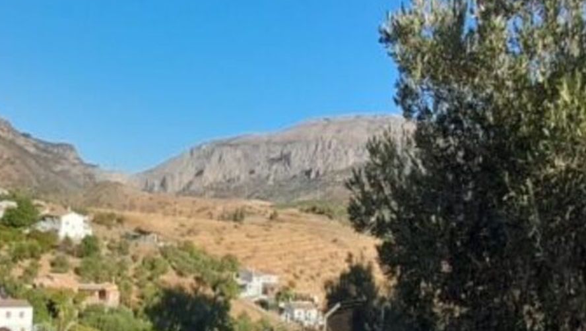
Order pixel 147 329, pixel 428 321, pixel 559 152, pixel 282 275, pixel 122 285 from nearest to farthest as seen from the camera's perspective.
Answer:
pixel 559 152 → pixel 428 321 → pixel 147 329 → pixel 122 285 → pixel 282 275

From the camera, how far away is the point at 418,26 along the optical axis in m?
6.93

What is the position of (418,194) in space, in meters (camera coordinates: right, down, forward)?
(1.18, 0.28, 6.74)

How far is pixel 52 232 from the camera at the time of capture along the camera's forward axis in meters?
71.1

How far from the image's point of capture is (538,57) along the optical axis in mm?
6163

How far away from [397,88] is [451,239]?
1658 millimetres

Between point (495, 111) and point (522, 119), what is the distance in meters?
0.35

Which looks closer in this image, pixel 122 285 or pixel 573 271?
pixel 573 271

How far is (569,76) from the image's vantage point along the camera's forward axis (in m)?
5.55

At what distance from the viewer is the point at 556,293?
586 centimetres

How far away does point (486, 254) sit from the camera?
635cm

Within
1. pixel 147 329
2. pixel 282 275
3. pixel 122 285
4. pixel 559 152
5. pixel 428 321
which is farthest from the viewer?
pixel 282 275

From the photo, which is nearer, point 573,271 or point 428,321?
point 573,271

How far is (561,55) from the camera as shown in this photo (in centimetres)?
611

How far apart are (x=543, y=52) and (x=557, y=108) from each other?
2.88 feet

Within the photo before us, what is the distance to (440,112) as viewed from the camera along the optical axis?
6874 millimetres

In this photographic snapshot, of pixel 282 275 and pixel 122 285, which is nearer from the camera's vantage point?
pixel 122 285

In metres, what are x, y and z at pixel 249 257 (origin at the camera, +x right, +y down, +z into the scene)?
(-4.79, 10.04, 74.21)

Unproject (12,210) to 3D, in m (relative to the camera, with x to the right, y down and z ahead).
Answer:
(-31.48, 4.98, 74.21)

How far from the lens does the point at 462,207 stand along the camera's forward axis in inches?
256

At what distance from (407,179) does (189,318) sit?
3198cm

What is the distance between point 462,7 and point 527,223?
2320 millimetres

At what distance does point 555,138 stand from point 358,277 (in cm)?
2493
